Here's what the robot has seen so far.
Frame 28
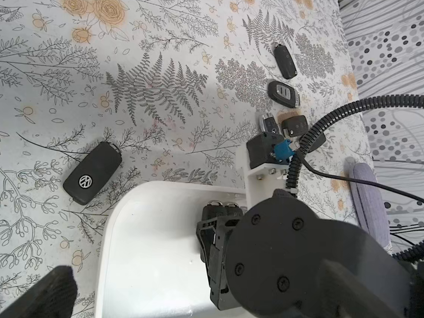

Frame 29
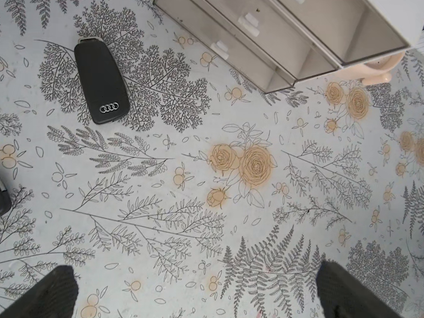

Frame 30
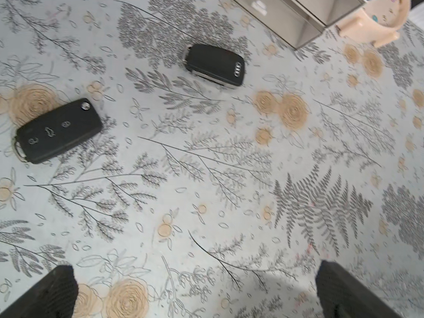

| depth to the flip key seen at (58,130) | 211 millimeters |
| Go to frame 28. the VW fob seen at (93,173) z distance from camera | 266 millimeters |
